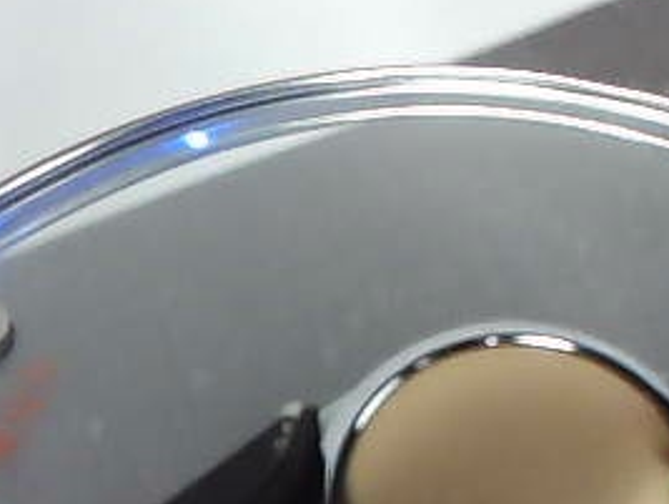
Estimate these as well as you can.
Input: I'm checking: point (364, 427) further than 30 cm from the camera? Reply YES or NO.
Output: NO
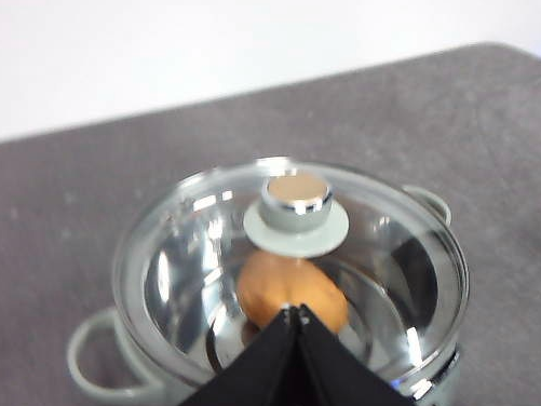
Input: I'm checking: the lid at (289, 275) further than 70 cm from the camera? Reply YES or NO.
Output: NO
